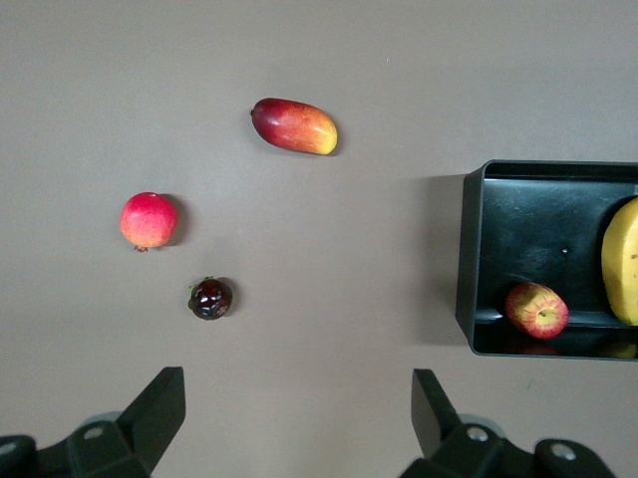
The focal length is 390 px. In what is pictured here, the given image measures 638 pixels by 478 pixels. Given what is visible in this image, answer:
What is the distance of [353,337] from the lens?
23.41 inches

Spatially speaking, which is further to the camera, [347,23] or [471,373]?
[471,373]

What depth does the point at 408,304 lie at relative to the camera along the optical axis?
583 mm

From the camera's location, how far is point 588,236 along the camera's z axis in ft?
1.814

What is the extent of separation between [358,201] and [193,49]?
326mm

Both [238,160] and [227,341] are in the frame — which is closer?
[238,160]

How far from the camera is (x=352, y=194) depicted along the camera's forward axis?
0.568 metres

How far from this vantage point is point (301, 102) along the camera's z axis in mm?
555

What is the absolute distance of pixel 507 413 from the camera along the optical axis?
1.944 feet

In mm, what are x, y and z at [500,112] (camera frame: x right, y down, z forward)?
(252, -185, 541)

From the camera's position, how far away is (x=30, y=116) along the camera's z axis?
1.911 feet

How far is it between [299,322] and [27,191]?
18.53 inches

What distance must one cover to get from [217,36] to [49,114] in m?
0.284

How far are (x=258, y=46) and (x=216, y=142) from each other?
150 mm

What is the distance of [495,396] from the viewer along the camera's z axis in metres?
0.591

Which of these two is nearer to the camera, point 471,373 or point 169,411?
point 169,411

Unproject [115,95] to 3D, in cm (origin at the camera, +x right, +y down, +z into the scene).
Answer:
(-30.9, -22.1, 57.1)

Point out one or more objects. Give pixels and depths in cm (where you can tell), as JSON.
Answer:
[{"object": "apple", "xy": [536, 310], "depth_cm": 50.7}, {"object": "box wall", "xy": [478, 298]}, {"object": "banana", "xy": [622, 262], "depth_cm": 50.5}]
